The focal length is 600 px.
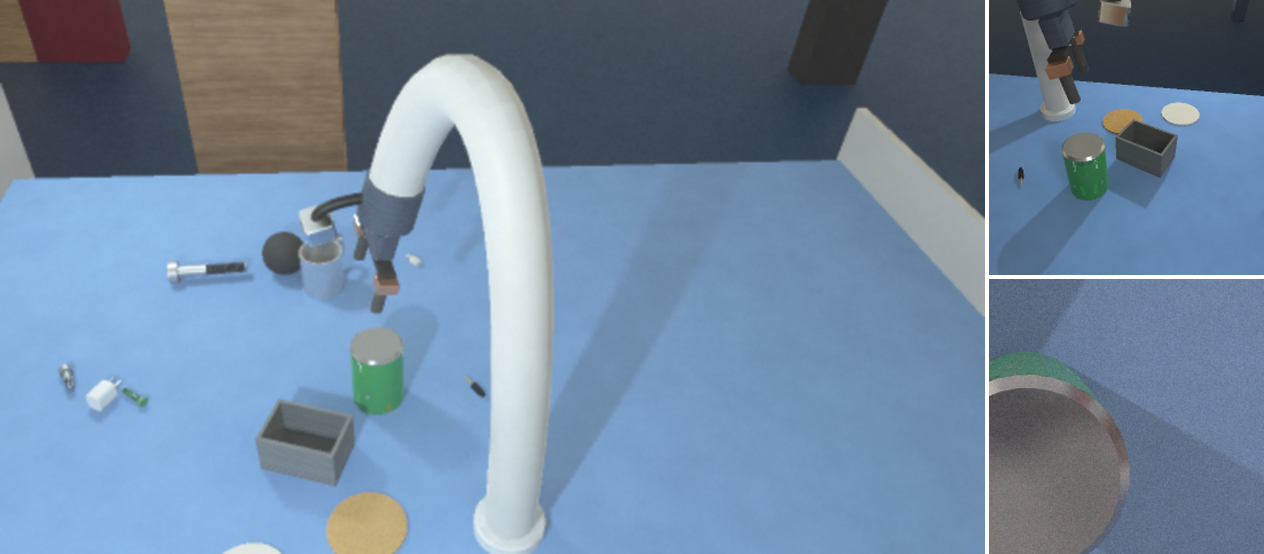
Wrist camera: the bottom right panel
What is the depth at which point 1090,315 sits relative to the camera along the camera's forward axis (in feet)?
1.009

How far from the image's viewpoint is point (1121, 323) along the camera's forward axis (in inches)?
12.26

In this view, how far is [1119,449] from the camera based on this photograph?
0.210m

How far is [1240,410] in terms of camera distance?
332 mm

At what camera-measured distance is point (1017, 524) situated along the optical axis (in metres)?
0.208

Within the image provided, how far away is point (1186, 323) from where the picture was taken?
0.317 meters

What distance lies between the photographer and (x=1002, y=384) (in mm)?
199
